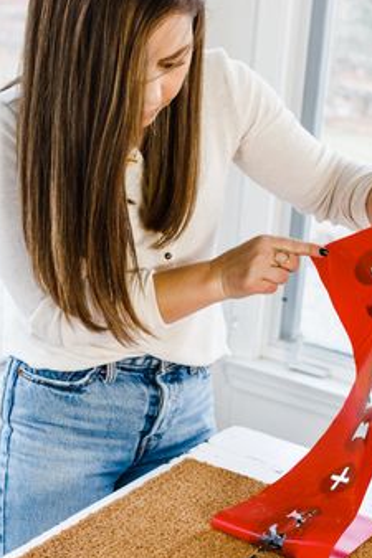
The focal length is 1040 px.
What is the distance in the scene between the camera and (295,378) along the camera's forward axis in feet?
9.05

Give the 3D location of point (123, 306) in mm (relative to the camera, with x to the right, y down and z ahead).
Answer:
(-89, 39, 1474)

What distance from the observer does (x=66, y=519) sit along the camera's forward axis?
1510 millimetres

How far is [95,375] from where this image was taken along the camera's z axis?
1545 mm

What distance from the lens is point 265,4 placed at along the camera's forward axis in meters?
2.68

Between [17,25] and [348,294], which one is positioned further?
[17,25]

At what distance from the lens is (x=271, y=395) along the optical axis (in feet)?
9.23

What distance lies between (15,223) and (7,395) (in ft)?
0.94

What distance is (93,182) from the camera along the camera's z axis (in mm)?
1470

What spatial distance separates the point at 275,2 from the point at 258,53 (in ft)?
0.43

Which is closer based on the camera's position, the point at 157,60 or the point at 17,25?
the point at 157,60

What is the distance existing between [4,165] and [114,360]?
327 millimetres

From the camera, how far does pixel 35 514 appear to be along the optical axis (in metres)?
1.55

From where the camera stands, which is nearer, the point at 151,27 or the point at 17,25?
the point at 151,27

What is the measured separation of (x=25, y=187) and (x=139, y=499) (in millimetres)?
469

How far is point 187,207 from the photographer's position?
5.25 ft

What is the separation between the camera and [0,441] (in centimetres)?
161

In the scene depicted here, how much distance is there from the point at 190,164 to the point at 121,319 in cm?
27

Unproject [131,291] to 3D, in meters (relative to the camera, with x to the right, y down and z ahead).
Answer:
(-0.08, 0.02, 1.49)

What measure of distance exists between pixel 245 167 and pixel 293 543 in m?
0.71

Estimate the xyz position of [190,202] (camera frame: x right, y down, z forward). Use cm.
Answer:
(1, -12, 160)
